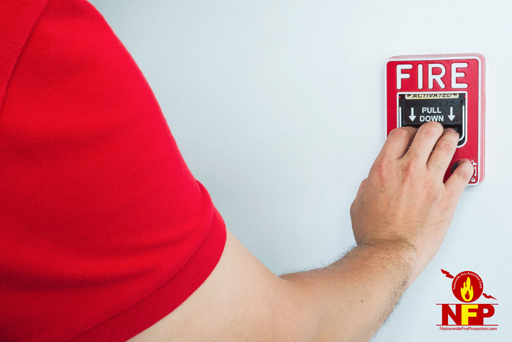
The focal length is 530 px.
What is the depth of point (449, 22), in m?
0.56
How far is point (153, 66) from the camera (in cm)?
64.4
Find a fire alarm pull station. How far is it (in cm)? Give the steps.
Pixel: (440, 100)
Edge pixels: (397, 56), (484, 174)
Apparent size = √((484 - 397)² + (174 - 56)²) = 147 px
Real size ≈ 15.3 cm
Distance = focal length × real size / apparent size = 530 × 15.3 / 147 = 55.2 cm
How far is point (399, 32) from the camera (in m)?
0.57
